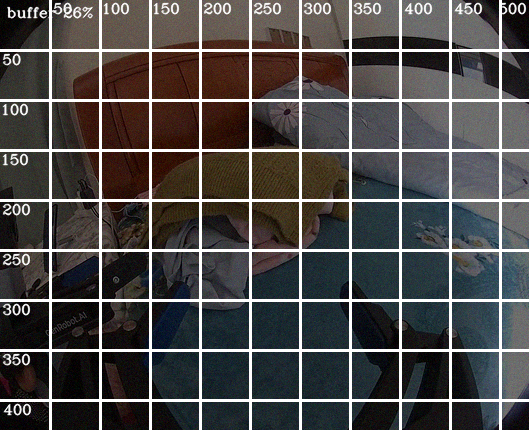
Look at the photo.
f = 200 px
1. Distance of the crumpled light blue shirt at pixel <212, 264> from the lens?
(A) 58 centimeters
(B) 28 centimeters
B
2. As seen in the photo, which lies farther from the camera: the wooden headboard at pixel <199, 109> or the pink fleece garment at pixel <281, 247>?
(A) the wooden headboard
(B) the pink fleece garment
A
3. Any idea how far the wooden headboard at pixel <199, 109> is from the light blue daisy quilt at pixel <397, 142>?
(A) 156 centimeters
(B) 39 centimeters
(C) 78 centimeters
C
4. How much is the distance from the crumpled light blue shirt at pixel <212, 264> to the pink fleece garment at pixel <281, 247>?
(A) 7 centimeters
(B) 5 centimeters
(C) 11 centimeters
C
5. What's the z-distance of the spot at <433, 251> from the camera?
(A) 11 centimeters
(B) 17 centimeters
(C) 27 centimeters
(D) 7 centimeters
C
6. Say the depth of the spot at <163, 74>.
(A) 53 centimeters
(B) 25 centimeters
A
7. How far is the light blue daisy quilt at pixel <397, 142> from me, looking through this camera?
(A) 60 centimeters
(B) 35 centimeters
A
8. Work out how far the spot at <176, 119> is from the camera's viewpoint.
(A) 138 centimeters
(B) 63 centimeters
B
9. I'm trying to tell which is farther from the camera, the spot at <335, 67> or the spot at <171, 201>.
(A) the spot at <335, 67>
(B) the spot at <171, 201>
A
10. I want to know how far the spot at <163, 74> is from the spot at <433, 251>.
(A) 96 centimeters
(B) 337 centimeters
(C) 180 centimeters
A
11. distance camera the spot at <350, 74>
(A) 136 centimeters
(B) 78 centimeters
A
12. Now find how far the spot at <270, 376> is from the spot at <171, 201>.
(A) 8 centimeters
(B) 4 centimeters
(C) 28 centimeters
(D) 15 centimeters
C
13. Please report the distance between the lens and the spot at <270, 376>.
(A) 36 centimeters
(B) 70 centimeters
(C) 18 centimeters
C
